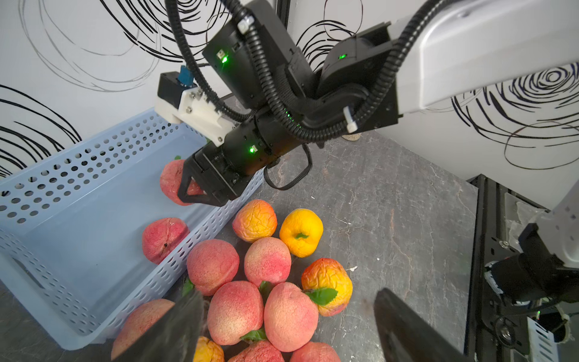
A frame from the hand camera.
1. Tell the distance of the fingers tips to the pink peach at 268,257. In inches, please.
7.5 in
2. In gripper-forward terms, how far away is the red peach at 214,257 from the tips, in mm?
137 mm
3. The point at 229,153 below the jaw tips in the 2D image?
no
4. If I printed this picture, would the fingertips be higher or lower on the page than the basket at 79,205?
lower
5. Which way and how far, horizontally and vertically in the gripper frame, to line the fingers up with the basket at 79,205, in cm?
left by 35.3 cm, down by 9.9 cm
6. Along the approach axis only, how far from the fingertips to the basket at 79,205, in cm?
22.8 cm
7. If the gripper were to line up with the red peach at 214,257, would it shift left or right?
left
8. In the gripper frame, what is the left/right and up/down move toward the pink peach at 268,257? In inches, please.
left by 1.0 in, down by 4.8 in
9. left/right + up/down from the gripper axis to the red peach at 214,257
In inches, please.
left by 3.9 in, down by 4.6 in
